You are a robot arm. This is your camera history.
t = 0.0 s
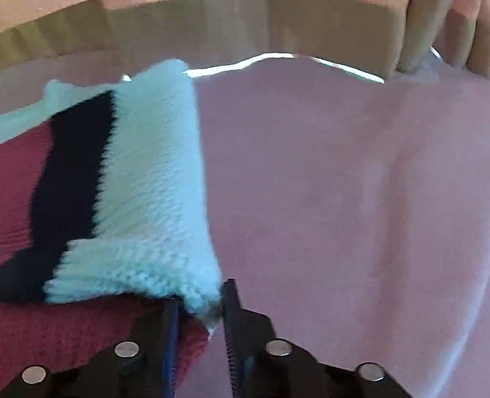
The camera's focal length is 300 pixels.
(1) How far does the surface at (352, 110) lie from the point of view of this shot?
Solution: 8.9 inches
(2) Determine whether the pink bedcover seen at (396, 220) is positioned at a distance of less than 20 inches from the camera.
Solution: yep
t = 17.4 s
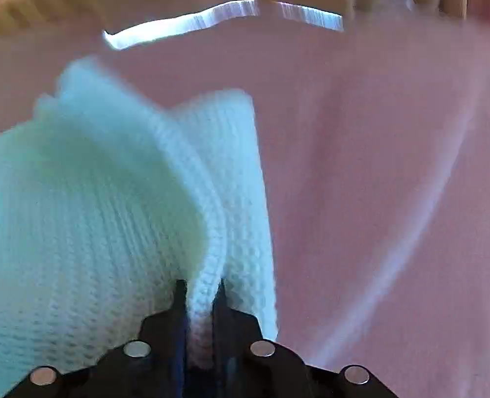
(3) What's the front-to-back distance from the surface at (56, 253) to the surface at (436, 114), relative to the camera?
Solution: 1.8 inches
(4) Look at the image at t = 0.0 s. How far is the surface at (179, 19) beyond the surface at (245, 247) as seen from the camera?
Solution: 1.9 inches
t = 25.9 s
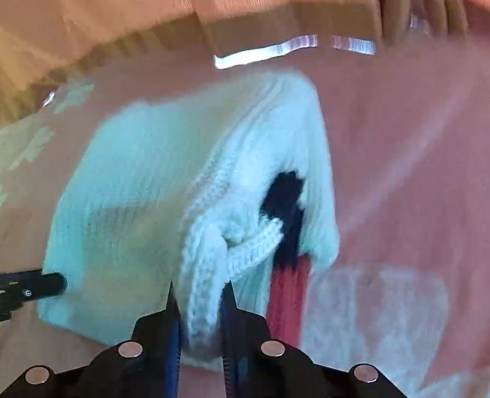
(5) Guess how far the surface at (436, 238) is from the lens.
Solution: 6.9 inches
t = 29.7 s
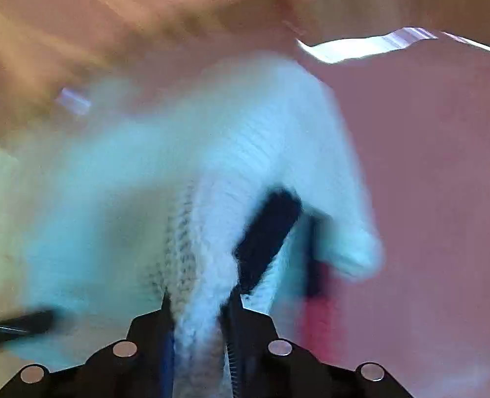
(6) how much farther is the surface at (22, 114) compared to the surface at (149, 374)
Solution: 15.4 inches
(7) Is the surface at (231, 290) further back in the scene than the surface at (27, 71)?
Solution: nope
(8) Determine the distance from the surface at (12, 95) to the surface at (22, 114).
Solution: 1.8 inches
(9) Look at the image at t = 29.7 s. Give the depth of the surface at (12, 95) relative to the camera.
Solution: 16.7 inches
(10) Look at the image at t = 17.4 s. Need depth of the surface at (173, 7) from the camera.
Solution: 9.8 inches
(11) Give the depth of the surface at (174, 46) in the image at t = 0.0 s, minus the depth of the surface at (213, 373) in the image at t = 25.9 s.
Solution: 2.9 inches
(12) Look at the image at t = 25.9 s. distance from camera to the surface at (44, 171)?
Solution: 12.9 inches
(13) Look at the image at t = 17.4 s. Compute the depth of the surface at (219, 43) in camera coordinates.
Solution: 8.9 inches
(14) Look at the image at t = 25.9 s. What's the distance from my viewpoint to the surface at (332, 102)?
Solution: 11.0 inches
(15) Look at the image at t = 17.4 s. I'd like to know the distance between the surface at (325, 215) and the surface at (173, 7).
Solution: 9.7 inches
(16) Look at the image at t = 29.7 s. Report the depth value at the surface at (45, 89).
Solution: 17.2 inches
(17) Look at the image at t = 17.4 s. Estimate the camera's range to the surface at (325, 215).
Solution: 5.4 inches
